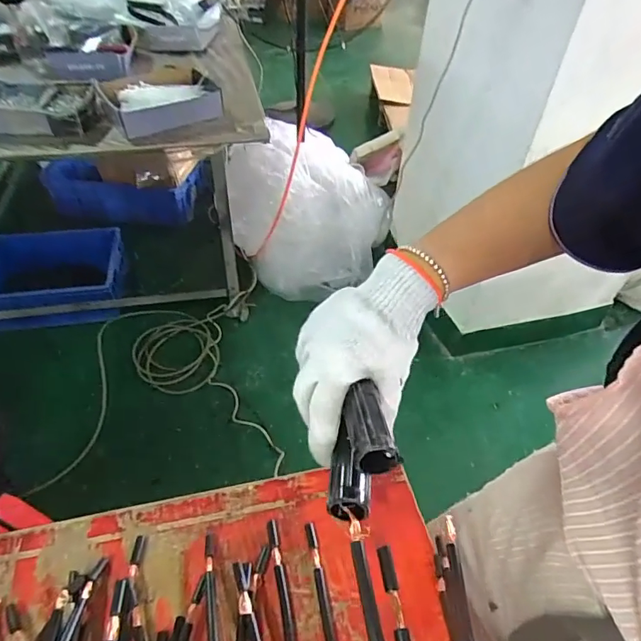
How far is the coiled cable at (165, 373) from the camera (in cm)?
158.3
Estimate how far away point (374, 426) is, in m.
0.312
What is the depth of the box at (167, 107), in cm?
113.3
